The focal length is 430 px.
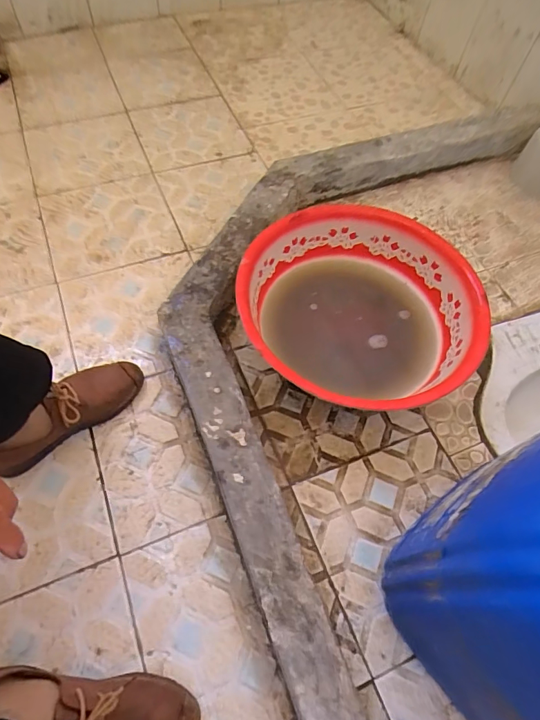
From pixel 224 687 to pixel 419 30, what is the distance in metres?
1.807

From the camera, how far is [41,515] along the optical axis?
58.6 cm

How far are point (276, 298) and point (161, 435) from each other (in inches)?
12.07

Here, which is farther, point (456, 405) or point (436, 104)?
point (436, 104)

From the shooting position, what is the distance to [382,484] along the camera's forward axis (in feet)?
2.100

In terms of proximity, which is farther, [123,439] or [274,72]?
[274,72]

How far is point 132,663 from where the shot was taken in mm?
508

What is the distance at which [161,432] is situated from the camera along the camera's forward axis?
66.0 cm

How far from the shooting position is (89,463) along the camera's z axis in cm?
62.8

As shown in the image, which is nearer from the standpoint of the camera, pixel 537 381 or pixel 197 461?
pixel 197 461

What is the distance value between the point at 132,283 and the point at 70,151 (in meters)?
0.425

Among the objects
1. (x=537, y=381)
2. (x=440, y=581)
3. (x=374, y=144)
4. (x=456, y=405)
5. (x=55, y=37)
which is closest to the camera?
(x=440, y=581)

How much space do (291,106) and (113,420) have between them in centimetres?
93.2

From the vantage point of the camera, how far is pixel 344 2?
4.260 feet

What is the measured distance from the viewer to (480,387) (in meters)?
0.726

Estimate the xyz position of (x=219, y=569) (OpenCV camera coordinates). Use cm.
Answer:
(-6.8, 28.1, 57.0)

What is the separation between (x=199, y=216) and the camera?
91.1cm

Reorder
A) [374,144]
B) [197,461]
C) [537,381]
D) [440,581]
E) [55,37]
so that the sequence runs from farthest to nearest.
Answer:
[55,37], [374,144], [537,381], [197,461], [440,581]

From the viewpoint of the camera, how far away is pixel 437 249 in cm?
72.7

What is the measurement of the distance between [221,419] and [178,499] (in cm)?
13.7

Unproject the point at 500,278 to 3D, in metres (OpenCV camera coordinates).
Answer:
(0.462, -0.164, 0.854)

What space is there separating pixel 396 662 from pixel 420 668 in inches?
1.16

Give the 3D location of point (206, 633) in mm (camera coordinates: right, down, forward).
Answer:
(-79, 341, 531)
